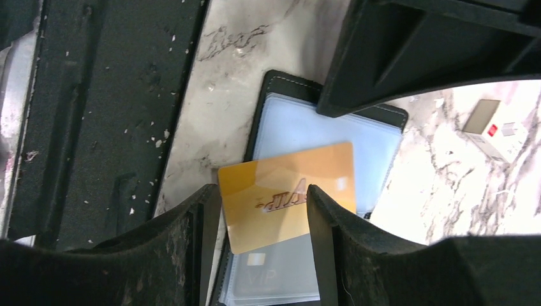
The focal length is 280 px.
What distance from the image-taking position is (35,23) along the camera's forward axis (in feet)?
0.372

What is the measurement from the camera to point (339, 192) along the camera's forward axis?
0.177m

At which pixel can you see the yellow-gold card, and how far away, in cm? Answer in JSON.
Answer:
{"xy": [287, 191], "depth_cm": 16.5}

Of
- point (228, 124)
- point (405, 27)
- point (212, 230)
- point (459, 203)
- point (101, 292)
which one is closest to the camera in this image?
point (101, 292)

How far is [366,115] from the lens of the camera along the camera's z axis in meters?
0.175

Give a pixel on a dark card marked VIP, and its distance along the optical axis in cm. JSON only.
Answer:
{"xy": [281, 274], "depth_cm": 17.9}

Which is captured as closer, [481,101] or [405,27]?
[405,27]

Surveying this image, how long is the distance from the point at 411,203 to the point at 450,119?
0.072 metres

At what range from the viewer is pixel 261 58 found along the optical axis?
152 millimetres

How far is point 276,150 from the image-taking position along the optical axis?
6.43 inches

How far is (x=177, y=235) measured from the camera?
0.275 feet

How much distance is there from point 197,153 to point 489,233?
294mm

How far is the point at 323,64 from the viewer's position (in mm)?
165

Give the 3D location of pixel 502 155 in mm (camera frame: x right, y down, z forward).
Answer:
(190, 1, 225)

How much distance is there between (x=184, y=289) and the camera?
0.089 metres

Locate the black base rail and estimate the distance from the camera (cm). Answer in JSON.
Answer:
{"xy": [102, 115], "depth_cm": 13.2}

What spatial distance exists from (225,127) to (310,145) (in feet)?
0.168

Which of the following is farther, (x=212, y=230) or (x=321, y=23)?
(x=321, y=23)

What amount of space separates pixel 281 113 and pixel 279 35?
43mm

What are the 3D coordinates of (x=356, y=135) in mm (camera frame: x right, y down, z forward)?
(53, -12, 175)
